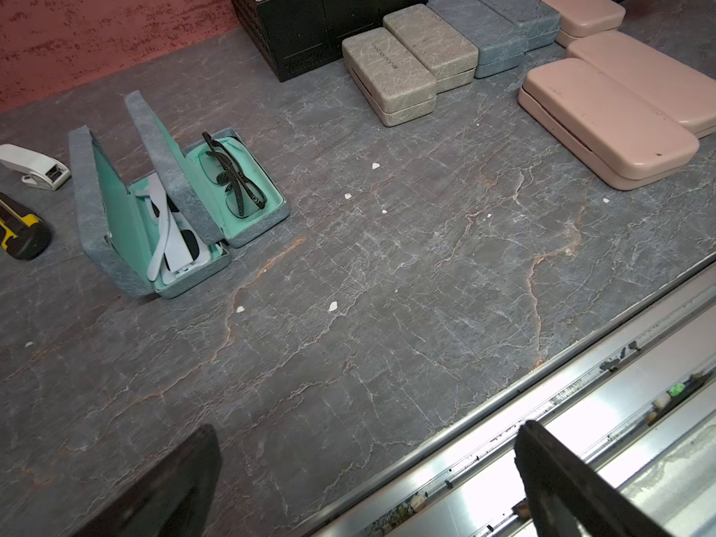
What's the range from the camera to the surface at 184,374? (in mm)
approximately 236 mm
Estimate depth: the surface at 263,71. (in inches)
approximately 18.5 in
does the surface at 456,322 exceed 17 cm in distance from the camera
yes
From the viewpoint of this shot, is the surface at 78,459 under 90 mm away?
no
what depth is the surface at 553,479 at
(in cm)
approximately 7.5 cm
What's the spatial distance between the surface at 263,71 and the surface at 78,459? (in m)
approximately 0.486 m
